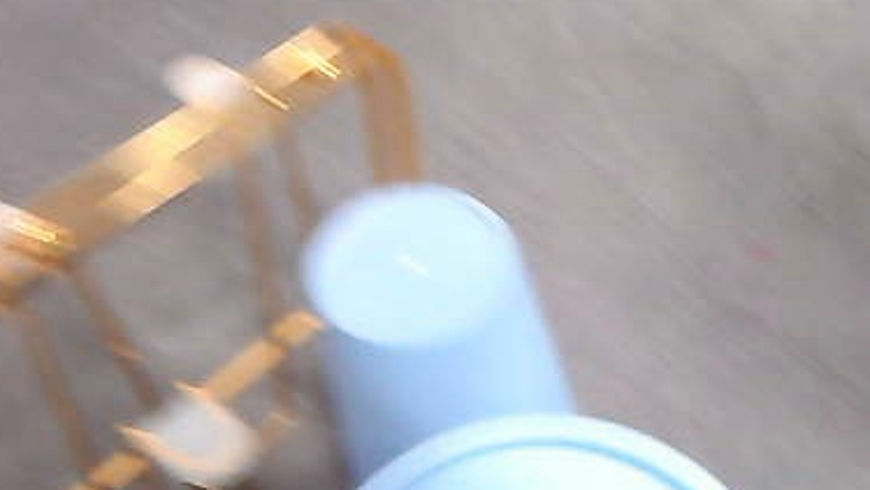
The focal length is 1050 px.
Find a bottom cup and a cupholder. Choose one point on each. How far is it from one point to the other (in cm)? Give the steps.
Bottom cup: pixel (430, 305), depth ≈ 28.1 cm
Cupholder: pixel (82, 203), depth ≈ 25.6 cm
Gap in the image plane ≈ 8.5 cm
Depth gap = 28.1 - 25.6 = 2.5 cm
Distance = √(gap in the image plane² + depth gap²) = √(8.5² + 2.5²) = 8.9 cm
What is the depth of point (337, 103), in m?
0.555
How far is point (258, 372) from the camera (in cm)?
44.1
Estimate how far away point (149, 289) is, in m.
0.468
